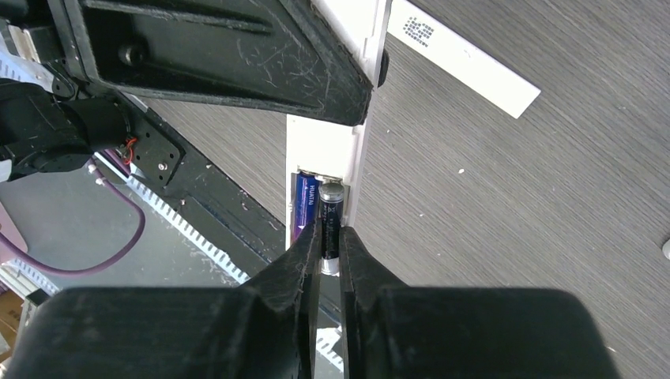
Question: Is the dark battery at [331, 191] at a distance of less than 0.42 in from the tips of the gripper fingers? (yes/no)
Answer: no

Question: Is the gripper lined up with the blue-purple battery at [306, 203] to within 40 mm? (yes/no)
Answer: yes

